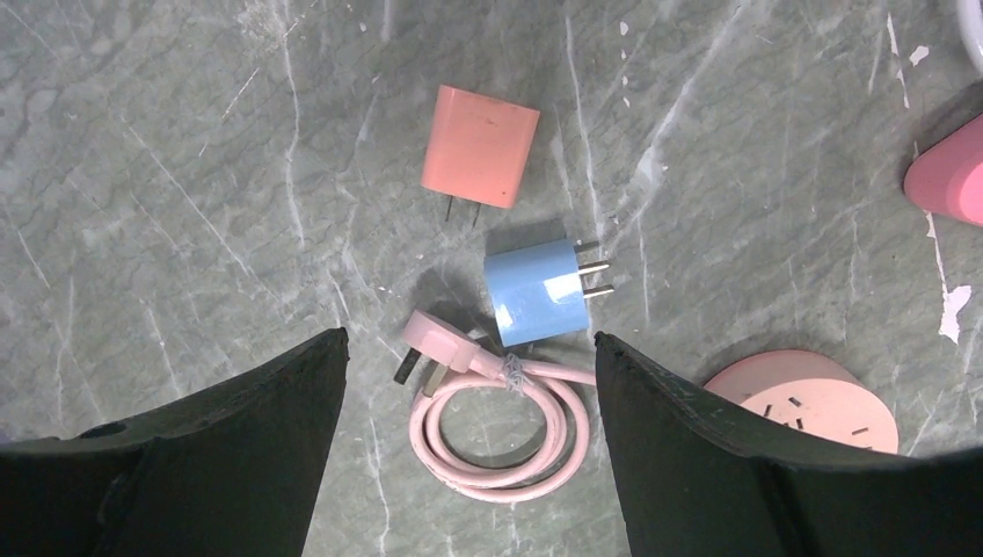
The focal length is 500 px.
(1) What left-right shift would put the TCP in line with the blue plug adapter?
Solution: 27 mm right
(2) Tell me the along-axis distance from the gripper's tips to the blue plug adapter.
Solution: Roughly 59 mm
